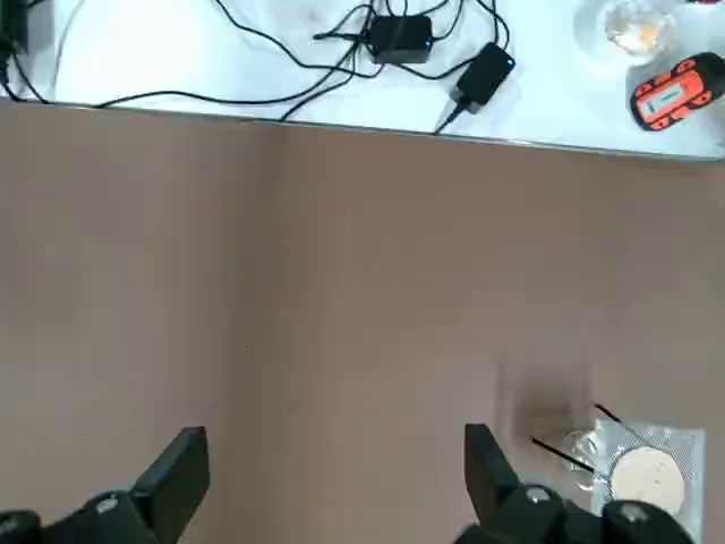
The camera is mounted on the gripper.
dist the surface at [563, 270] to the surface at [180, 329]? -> About 0.521m
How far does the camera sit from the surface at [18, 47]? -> About 0.567m
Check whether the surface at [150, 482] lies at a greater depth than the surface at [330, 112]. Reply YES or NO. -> NO
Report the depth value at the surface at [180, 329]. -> About 0.562m
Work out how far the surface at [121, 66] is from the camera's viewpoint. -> About 0.587m
